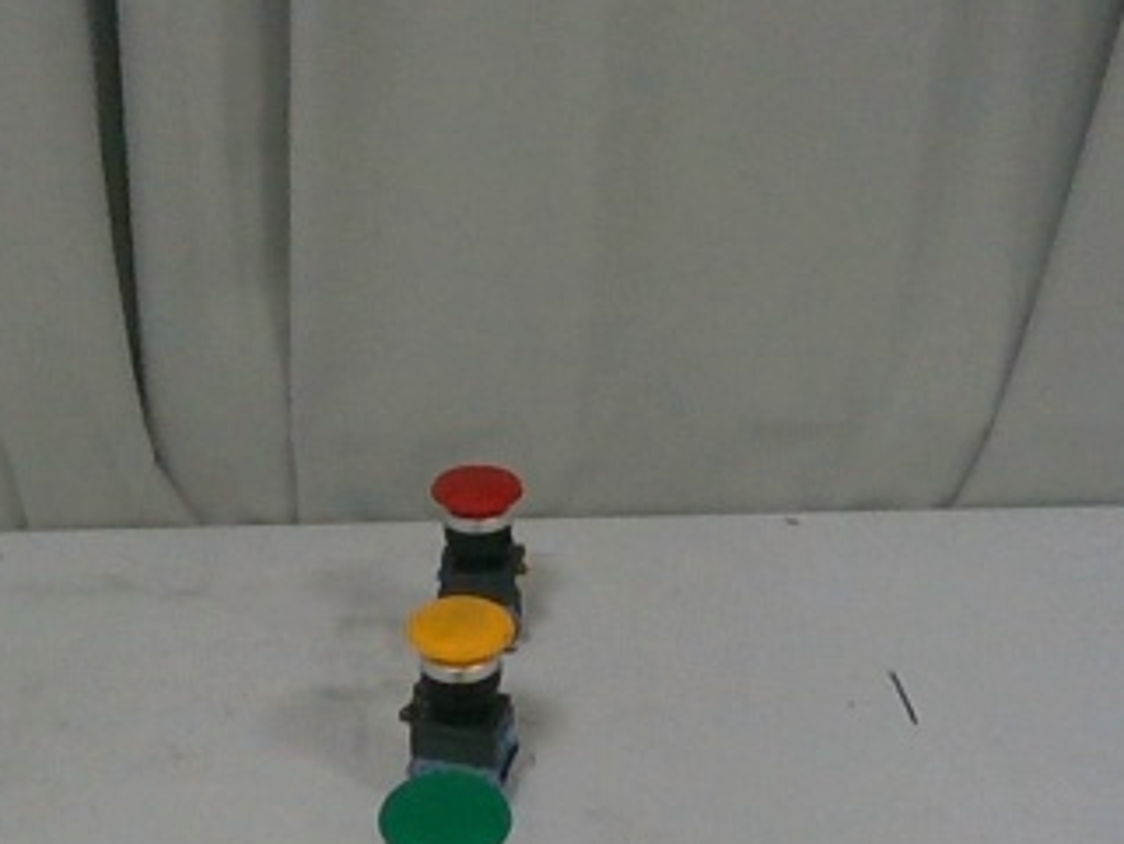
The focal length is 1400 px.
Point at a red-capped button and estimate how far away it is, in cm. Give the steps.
Position in the image: (474, 492)
Endpoints: (432, 492), (519, 492)
Apparent span = 519 − 432 = 87 px
True span ≈ 3.6 cm
Depth = focal length × true span ÷ apparent span = 1400 × 3.6 ÷ 87 = 57.9 cm
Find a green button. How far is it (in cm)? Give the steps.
Position in the image: (442, 817)
Endpoints: (379, 821), (509, 821)
Apparent span = 509 − 379 = 130 px
True span ≈ 3.7 cm
Depth = focal length × true span ÷ apparent span = 1400 × 3.7 ÷ 130 = 39.8 cm
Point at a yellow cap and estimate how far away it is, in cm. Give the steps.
Position in the image: (460, 632)
Endpoints: (407, 632), (516, 632)
Apparent span = 516 − 407 = 109 px
True span ≈ 3.7 cm
Depth = focal length × true span ÷ apparent span = 1400 × 3.7 ÷ 109 = 47.5 cm
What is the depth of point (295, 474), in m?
0.690
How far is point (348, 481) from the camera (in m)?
0.692
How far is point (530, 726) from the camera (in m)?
0.559
